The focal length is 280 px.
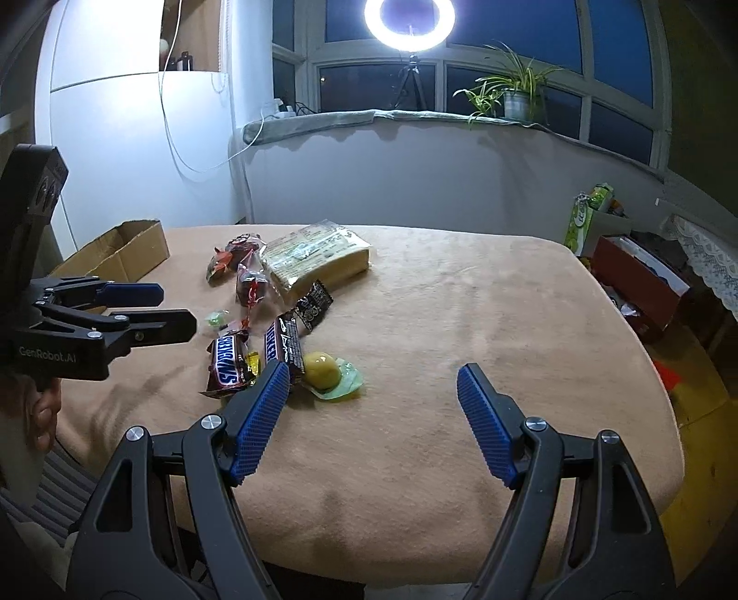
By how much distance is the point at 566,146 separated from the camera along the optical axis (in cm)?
61.5

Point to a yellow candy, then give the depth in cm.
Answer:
(323, 369), 18.6 cm

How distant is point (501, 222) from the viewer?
31.35 inches

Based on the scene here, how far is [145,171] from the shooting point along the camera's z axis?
44.2 centimetres

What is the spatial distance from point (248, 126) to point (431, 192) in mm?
603

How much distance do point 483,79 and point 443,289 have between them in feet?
2.078

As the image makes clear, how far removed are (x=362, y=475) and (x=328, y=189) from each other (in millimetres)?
803

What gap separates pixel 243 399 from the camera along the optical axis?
83 millimetres

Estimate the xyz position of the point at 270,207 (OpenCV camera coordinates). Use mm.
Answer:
(-331, -277, 875)

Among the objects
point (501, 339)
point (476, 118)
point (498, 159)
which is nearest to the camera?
point (501, 339)

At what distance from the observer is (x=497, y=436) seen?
0.230ft

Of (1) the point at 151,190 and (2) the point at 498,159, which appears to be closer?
(1) the point at 151,190

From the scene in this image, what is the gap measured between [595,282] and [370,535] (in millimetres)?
368

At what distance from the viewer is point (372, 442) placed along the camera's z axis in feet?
0.512

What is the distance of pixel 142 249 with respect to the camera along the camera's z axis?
324 mm

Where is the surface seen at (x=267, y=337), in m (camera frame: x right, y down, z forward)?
(-0.078, 0.035, 0.207)

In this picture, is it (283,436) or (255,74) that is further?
(255,74)

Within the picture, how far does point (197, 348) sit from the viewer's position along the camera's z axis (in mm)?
220
